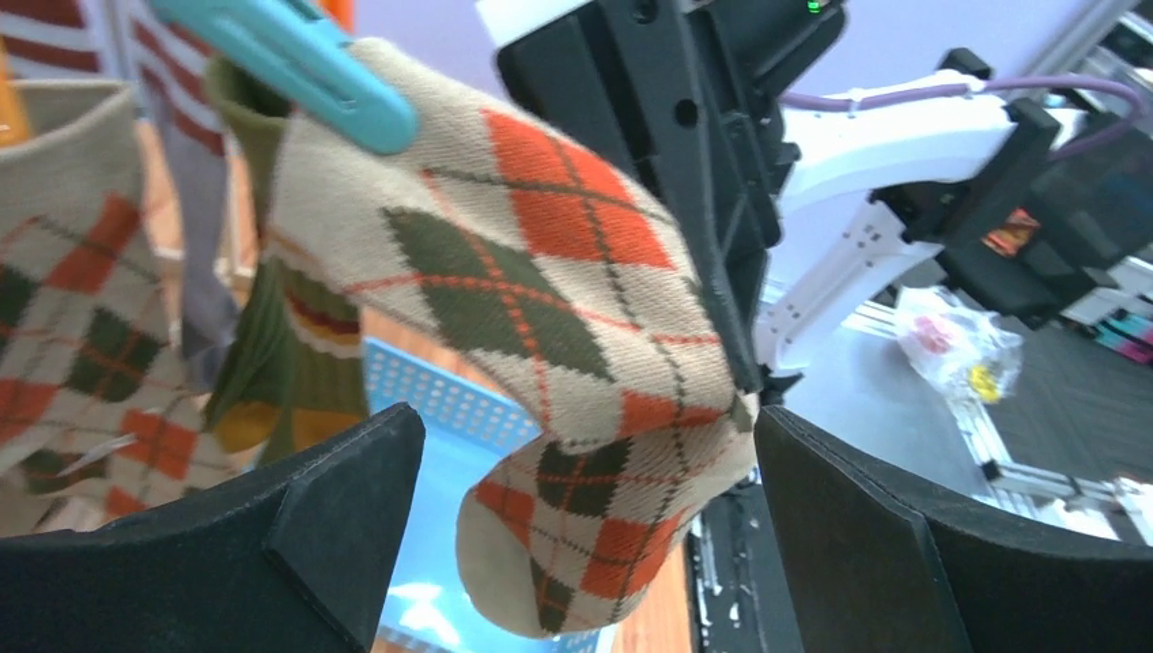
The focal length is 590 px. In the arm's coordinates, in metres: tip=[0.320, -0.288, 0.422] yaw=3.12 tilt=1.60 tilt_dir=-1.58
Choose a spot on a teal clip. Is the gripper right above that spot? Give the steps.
Teal clip: at (278, 37)
Going straight down, the gripper lands at: (584, 405)
Gap right in the picture ≈ -0.082 m
Gap up in the picture ≈ 0.031 m
Picture right, in the arm's axes = (cos(yaw), sin(yaw)) = (cos(3.12), sin(3.12)) = (-1.000, 0.022)
Picture up, in the arm's axes = (-sin(yaw), cos(yaw)) = (-0.022, -1.000)
Move = gap right · picture right + gap up · picture up = -0.082 · (-1.000, 0.022) + 0.031 · (-0.022, -1.000) = (0.081, -0.033) m
Goal = tip + move = (0.320, -0.288) + (0.081, -0.033) = (0.401, -0.321) m
Distance to move = √(0.081² + (-0.033)²) = 0.087 m
Lined up (within 0.02 m)? 0.087 ≥ 0.02, so no
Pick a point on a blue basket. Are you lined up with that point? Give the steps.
Blue basket: at (477, 425)
Going straight down, the gripper lands at: (584, 405)
Gap right in the picture ≈ 0.007 m (measured in the arm's xy plane; from this camera angle, the point appears left of the landing spot)
Gap up in the picture ≈ 0.224 m (measured in the arm's xy plane; from this camera angle, the point appears below the landing spot)
Picture right, in the arm's axes = (cos(yaw), sin(yaw)) = (cos(3.12), sin(3.12)) = (-1.000, 0.022)
Picture up, in the arm's axes = (-sin(yaw), cos(yaw)) = (-0.022, -1.000)
Move = gap right · picture right + gap up · picture up = 0.007 · (-1.000, 0.022) + 0.224 · (-0.022, -1.000) = (-0.012, -0.224) m
Goal = tip + move = (0.320, -0.288) + (-0.012, -0.224) = (0.308, -0.512) m
Distance to move = √((-0.012)² + (-0.224)²) = 0.224 m
Lined up (within 0.02 m)? 0.224 ≥ 0.02, so no
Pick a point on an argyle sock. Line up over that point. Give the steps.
Argyle sock: at (486, 234)
Going straight down, the gripper lands at: (584, 405)
Gap right in the picture ≈ -0.033 m
Gap up in the picture ≈ 0.020 m
Picture right, in the arm's axes = (cos(yaw), sin(yaw)) = (cos(3.12), sin(3.12)) = (-1.000, 0.022)
Picture up, in the arm's axes = (-sin(yaw), cos(yaw)) = (-0.022, -1.000)
Move = gap right · picture right + gap up · picture up = -0.033 · (-1.000, 0.022) + 0.020 · (-0.022, -1.000) = (0.033, -0.021) m
Goal = tip + move = (0.320, -0.288) + (0.033, -0.021) = (0.353, -0.309) m
Distance to move = √(0.033² + (-0.021)²) = 0.039 m
Lined up already (within 0.02 m)? 0.039 ≥ 0.02, so no
